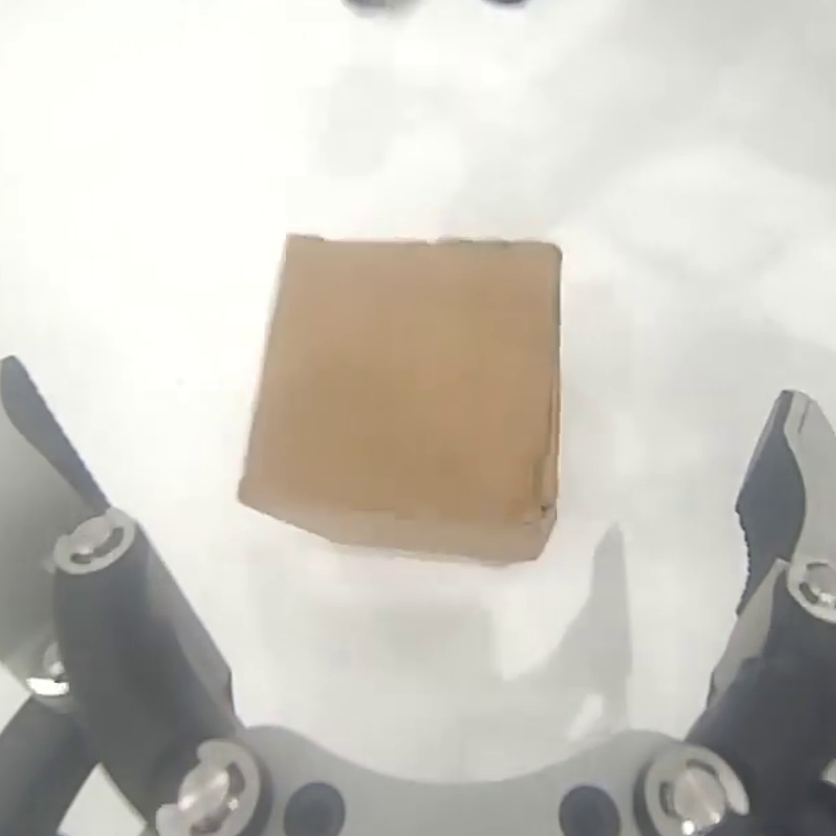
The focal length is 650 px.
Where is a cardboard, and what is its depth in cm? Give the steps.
Location: (405, 420)
Endpoints: (259, 389), (558, 404)
Apparent size = sqrt((558 - 259)**2 + (404 - 389)**2) = 299 px
Real size ~ 8.1 cm
Depth = focal length * real size / apparent size = 650 * 8.1 / 299 = 17.6 cm
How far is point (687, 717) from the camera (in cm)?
20.9
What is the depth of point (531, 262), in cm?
18.2
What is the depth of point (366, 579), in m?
0.234
